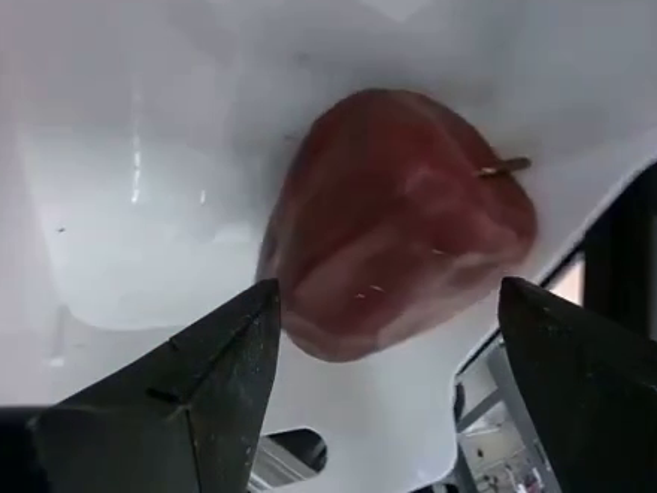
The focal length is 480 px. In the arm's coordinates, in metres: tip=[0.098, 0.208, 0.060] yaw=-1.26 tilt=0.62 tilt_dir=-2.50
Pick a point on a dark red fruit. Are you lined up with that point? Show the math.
Dark red fruit: pixel (394, 232)
Spot straight below the gripper: (391, 253)
Error right in the image ≈ 0.001 m
Error up in the image ≈ 0.004 m
Image right, in the arm's axes = (cos(yaw), sin(yaw)) = (cos(-1.26), sin(-1.26)) = (0.306, -0.952)
Image up, in the arm's axes = (-sin(yaw), cos(yaw)) = (0.952, 0.306)
Move = error right × image right + error up × image up = 0.001 × (0.306, -0.952) + 0.004 × (0.952, 0.306) = (0.004, 0.000) m
Goal = tip + move = (0.098, 0.208) + (0.004, 0.000) = (0.102, 0.208) m
Length of the move = √(0.004² + 0.000²) = 0.004 m
Lined up (within 0.02 m)? 0.004 < 0.02, so yes
